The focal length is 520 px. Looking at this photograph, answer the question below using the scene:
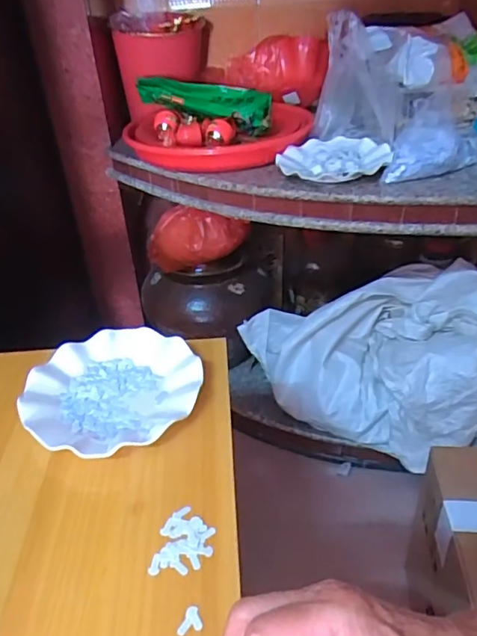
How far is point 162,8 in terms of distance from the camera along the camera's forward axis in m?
1.150

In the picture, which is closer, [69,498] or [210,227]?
[69,498]

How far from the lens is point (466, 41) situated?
0.957 meters

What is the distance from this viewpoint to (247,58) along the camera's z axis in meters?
1.064

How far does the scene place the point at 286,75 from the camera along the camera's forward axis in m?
1.083

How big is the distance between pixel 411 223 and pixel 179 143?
1.459 feet

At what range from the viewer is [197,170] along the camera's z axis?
91.3 cm

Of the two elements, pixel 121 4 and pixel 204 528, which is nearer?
pixel 204 528

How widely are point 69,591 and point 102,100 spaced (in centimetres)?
93.9

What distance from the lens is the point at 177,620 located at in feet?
1.221

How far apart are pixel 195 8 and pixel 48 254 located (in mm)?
703

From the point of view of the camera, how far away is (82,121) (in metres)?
1.058

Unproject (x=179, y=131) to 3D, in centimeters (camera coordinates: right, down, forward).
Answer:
(-11.1, -34.7, 96.0)

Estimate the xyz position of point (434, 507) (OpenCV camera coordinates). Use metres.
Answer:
(0.278, 0.270, 0.751)

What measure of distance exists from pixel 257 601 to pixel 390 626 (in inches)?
2.70

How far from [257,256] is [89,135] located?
572 millimetres

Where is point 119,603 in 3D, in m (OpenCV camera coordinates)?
(-0.086, 0.208, 0.385)

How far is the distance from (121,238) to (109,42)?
1.337 feet

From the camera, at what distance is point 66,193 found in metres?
1.186

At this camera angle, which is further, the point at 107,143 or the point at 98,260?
the point at 98,260

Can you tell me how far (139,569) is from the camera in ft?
1.334

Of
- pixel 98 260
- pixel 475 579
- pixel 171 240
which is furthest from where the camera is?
pixel 98 260

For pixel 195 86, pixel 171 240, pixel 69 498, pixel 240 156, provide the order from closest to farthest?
pixel 69 498 < pixel 240 156 < pixel 195 86 < pixel 171 240
